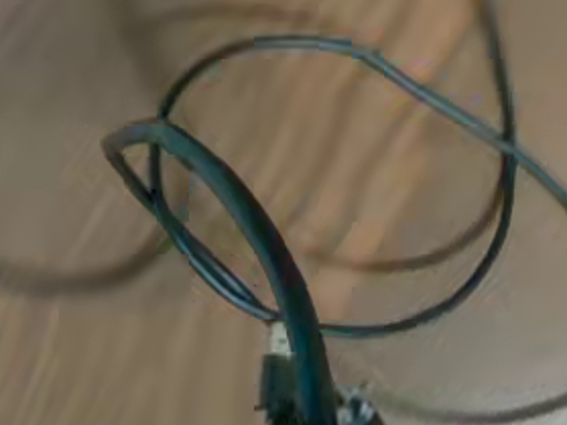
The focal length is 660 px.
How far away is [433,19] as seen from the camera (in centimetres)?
31.6

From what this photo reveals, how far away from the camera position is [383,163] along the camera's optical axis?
0.31 m

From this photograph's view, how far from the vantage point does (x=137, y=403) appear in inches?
12.03

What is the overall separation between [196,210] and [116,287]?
0.05 meters

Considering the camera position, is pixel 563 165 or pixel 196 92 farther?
pixel 196 92

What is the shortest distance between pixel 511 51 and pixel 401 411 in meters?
0.17

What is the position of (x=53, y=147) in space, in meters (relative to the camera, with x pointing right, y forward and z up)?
(-0.112, 0.328, 0.032)

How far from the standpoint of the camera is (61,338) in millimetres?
314

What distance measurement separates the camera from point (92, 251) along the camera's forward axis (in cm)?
31.8

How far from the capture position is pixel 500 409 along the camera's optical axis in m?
0.29

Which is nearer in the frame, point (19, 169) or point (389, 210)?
point (389, 210)

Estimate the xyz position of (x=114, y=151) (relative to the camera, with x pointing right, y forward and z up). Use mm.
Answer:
(-79, 317, 29)

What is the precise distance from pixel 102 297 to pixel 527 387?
19.9 cm

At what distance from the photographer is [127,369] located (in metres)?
0.31

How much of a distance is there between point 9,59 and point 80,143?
0.191 ft

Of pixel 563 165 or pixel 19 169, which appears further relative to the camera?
pixel 19 169

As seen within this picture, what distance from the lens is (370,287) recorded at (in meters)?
0.30

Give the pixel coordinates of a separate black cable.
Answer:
[509, 151]
